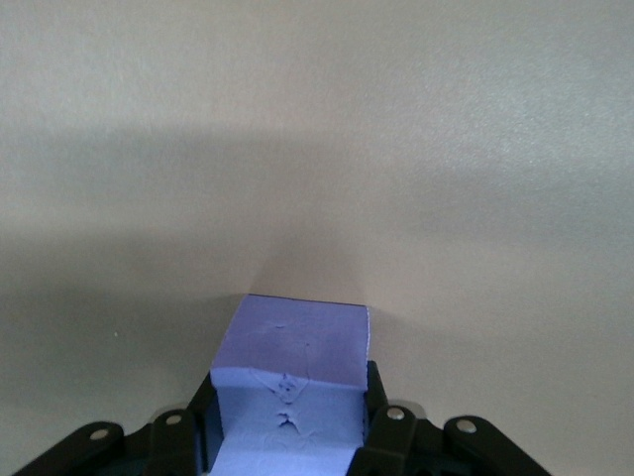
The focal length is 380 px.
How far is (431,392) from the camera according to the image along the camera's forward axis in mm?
194

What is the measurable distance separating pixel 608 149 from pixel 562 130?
0.02 metres

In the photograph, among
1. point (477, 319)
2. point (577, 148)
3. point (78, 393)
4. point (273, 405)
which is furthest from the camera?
point (78, 393)

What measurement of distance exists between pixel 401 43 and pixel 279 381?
138mm

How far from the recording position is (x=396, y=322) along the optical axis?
185 millimetres

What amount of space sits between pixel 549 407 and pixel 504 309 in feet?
0.20

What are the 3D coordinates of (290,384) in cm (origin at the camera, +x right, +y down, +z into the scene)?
(-1.0, 5.0, 13.1)

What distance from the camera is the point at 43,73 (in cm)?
16.3

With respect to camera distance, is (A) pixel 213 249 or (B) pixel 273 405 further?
(A) pixel 213 249

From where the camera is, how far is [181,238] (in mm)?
179

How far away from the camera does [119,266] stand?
0.18 meters

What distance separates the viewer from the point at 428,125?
162 mm

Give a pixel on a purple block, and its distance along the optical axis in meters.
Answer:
(292, 382), 0.131 meters

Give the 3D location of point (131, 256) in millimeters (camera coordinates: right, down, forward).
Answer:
(-90, 8, 182)

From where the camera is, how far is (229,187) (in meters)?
0.17

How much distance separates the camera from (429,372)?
7.51 inches

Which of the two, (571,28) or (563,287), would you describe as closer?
(571,28)

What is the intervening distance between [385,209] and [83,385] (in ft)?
0.59
